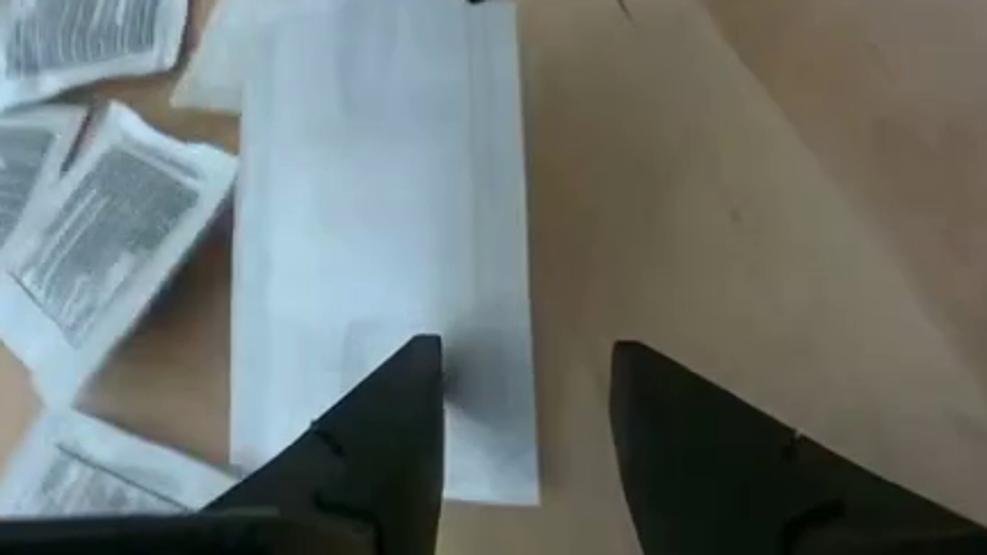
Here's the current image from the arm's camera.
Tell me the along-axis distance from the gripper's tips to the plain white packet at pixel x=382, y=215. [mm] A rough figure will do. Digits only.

21

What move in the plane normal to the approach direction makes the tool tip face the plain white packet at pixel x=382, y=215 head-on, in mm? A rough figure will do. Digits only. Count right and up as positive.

[-24, 17]

